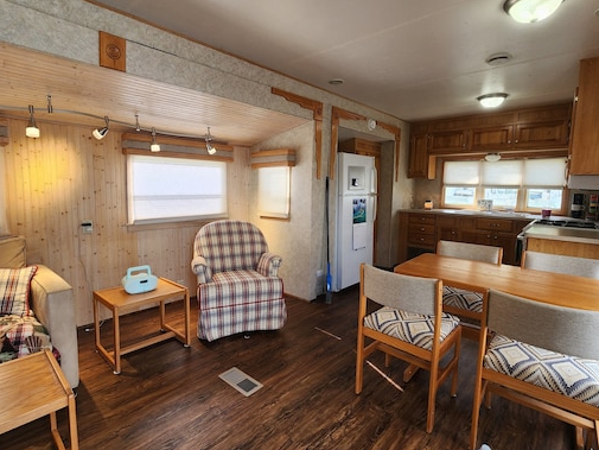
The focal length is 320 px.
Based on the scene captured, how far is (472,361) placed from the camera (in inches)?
104

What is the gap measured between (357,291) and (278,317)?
1.64m

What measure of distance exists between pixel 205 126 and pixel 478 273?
2831mm

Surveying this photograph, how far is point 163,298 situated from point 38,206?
143 centimetres

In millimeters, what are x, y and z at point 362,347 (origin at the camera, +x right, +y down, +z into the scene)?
(417, 823, 2170)

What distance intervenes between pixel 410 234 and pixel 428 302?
3863 millimetres

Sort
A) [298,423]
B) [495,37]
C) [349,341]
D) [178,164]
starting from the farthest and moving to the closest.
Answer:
[178,164]
[349,341]
[495,37]
[298,423]

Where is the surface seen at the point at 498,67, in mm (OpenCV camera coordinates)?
(1790, -1428, 2899)

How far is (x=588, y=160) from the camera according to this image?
2.73 m

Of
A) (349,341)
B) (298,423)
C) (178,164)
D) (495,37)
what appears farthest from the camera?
(178,164)

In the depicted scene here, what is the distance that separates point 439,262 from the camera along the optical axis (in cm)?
241

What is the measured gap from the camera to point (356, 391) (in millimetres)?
2209

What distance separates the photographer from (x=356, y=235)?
171 inches

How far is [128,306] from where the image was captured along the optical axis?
94.9 inches

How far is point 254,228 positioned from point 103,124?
179cm

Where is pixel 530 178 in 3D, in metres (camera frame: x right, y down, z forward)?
(3.53, -0.71, 4.97)

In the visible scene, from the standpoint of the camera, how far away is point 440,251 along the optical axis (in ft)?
9.42

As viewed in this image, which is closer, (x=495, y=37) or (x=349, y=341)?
(x=495, y=37)

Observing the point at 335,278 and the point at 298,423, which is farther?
the point at 335,278

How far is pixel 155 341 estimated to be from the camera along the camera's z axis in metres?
2.71

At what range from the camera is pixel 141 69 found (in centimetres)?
208

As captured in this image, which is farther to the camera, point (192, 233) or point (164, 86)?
point (192, 233)

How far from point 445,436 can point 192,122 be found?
127 inches
